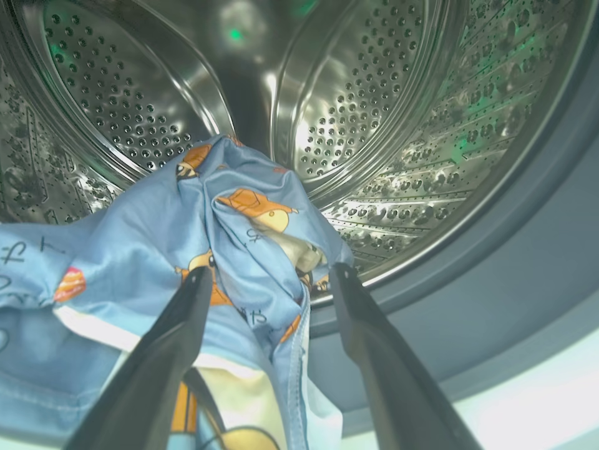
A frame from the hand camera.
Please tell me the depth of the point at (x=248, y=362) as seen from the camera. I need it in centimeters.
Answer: Roughly 12.2 cm.
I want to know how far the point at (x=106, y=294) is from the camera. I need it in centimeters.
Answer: Roughly 12.1 cm.
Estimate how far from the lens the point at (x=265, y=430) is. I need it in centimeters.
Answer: Roughly 10.8 cm.
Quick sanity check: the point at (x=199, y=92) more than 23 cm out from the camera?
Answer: Yes.
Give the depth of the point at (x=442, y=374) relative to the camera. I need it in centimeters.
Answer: Roughly 14.3 cm.
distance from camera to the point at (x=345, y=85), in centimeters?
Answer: Roughly 37.1 cm.
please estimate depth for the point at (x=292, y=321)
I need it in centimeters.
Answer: Roughly 16.4 cm.
